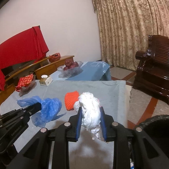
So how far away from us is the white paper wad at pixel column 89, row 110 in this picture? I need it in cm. 10.3 cm
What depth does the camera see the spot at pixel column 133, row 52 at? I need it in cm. 159.1 cm
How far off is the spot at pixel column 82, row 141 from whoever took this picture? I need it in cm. 21.3 cm
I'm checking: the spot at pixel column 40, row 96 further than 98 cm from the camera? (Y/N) N
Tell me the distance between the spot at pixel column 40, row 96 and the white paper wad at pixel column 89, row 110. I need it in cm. 53.2 cm
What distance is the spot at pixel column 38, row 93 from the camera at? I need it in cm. 56.2 cm
